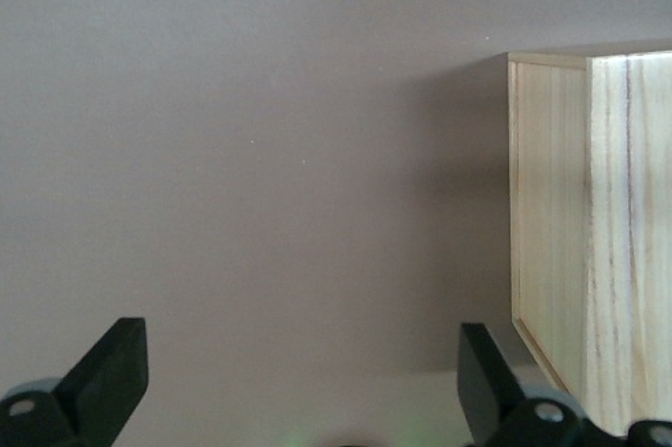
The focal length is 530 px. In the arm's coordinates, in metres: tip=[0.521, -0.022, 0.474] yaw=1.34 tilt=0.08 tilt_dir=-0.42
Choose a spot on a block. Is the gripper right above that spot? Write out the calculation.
Block: at (641, 146)
Where the gripper would land: (334, 140)
Gap right in the picture ≈ 0.251 m
Gap up in the picture ≈ 0.019 m
Picture right, in the arm's axes = (cos(yaw), sin(yaw)) = (cos(1.34), sin(1.34)) = (0.229, 0.973)
Picture up, in the arm's axes = (-sin(yaw), cos(yaw)) = (-0.973, 0.229)
Move = gap right · picture right + gap up · picture up = 0.251 · (0.229, 0.973) + 0.019 · (-0.973, 0.229) = (0.039, 0.249) m
Target = tip + move = (0.521, -0.022) + (0.039, 0.249) = (0.560, 0.227) m
Distance to move = √(0.039² + 0.249²) = 0.252 m
Lined up (within 0.02 m)? 0.252 ≥ 0.02, so no
